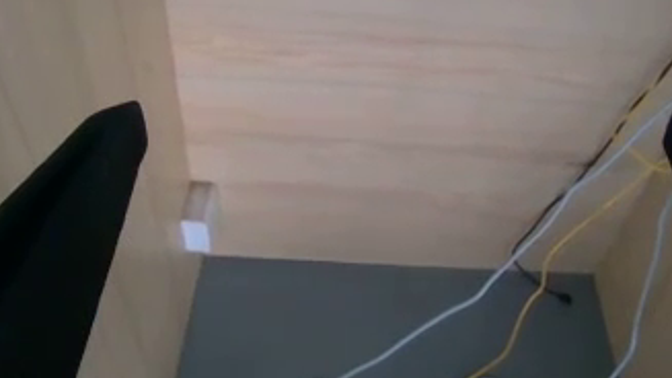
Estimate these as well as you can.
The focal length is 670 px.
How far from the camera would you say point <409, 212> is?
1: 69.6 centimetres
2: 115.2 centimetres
2
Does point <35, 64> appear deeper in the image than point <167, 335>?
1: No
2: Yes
1
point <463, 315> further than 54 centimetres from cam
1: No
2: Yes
2
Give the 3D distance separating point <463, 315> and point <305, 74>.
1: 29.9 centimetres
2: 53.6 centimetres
2
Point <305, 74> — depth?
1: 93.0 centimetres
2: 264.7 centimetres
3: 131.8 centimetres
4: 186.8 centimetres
1
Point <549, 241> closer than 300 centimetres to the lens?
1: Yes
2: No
1
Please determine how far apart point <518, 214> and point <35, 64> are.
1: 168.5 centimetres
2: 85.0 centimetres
2
